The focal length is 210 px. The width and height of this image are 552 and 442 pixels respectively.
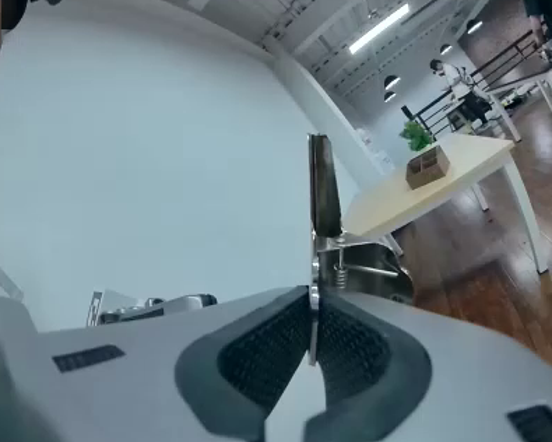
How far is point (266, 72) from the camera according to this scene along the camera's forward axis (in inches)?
75.15

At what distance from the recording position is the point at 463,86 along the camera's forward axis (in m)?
2.171

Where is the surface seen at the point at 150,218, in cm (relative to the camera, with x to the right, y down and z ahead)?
(-37.3, 0.3, 60.7)

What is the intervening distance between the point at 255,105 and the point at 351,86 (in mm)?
4674

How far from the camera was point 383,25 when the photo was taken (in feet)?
6.325

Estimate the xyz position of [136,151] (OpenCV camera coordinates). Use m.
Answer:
(-0.479, -0.212, 0.645)

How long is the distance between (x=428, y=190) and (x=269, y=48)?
2.503 metres

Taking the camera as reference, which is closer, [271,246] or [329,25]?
[271,246]

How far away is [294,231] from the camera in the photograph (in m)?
1.058

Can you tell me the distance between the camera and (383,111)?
449.9 centimetres

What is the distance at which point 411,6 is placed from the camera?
7.020 ft

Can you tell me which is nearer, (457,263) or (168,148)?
(168,148)

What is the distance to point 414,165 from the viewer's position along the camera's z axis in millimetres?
913

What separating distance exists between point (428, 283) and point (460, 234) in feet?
1.750

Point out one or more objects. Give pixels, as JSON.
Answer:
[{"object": "clipboard", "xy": [322, 188]}]

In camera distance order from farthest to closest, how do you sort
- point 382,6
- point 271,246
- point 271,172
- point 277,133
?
point 382,6, point 277,133, point 271,172, point 271,246

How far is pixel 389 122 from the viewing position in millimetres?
4520

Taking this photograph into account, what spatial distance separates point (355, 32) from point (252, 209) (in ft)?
13.339
